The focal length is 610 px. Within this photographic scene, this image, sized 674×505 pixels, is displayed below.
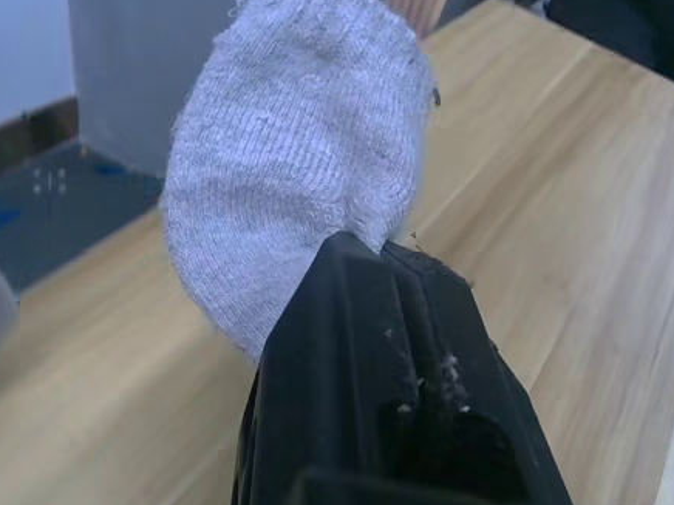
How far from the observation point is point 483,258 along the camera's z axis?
300mm

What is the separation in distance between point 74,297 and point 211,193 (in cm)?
16.4

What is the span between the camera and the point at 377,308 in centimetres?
7.4

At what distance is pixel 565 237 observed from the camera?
313 mm

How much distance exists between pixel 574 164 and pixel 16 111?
0.912 meters

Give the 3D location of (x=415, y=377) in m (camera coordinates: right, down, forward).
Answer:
(0.008, 0.013, 0.066)

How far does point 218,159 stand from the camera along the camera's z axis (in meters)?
0.097

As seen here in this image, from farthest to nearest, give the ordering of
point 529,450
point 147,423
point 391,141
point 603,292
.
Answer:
1. point 603,292
2. point 147,423
3. point 391,141
4. point 529,450

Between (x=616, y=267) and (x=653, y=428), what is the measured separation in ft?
0.281

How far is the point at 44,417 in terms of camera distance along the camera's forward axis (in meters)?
0.203

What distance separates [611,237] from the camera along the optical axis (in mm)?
315

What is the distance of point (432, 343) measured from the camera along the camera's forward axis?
2.78 inches

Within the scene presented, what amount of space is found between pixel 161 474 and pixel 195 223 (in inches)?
5.01

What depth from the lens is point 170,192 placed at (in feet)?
0.327

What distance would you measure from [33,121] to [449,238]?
3.041 ft

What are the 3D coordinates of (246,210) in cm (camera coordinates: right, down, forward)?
(-1.5, -0.7, 9.9)

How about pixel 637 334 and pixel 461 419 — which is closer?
pixel 461 419

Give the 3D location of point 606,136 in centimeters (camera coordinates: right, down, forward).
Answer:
(17.0, -7.3, 38.6)

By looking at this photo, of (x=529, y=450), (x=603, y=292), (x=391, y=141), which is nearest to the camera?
(x=529, y=450)

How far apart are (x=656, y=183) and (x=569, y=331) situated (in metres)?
0.138

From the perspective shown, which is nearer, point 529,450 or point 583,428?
point 529,450

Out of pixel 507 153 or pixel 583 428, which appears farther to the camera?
pixel 507 153

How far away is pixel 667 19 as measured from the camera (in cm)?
95.4
